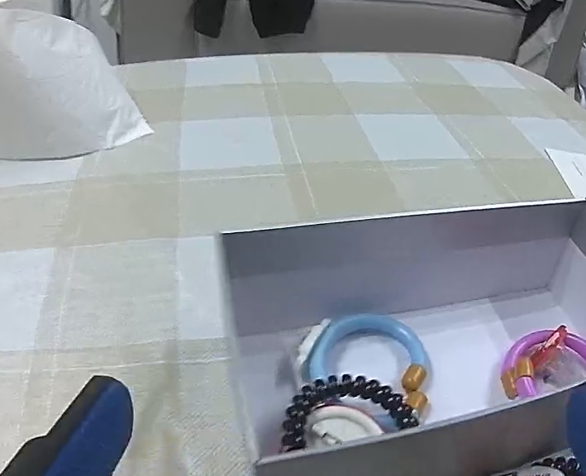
Looking at the point at column 585, row 54 and the point at column 159, row 342, what sits nearer the lens is the point at column 159, row 342.
Looking through the camera, the point at column 340, row 111 is about 422 millimetres away.
Taking depth into account, the point at column 177, row 373 and the point at column 171, row 32 are 1061 millimetres apart.
The z-distance from the camera to the point at column 350, row 389 is 191 millimetres.
In the depth comparison of the point at column 159, row 412 and the point at column 171, row 32, the closer one is the point at column 159, row 412.
Along the camera's viewing axis, the point at column 177, row 373 is 216 millimetres out.
